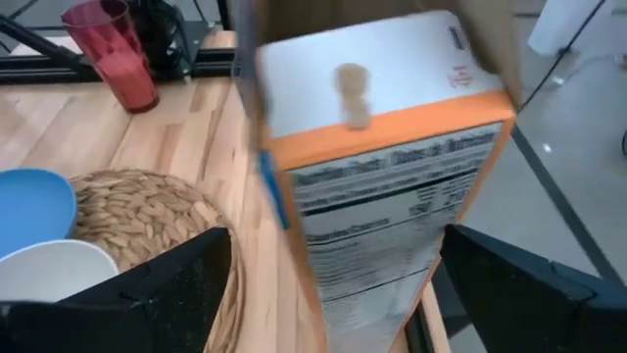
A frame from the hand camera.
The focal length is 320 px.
Prompt: The box near (382, 112) is the target. How far do I shift sideways and vertically to align? (Unit: cm) Answer in JSON. Count right and down as positive.
Response: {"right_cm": 0.5, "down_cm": -4.4}

Prompt: Find the distance between the box near (382, 112) and the camera. (Unit: cm) Answer in JSON.
Response: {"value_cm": 7.1}

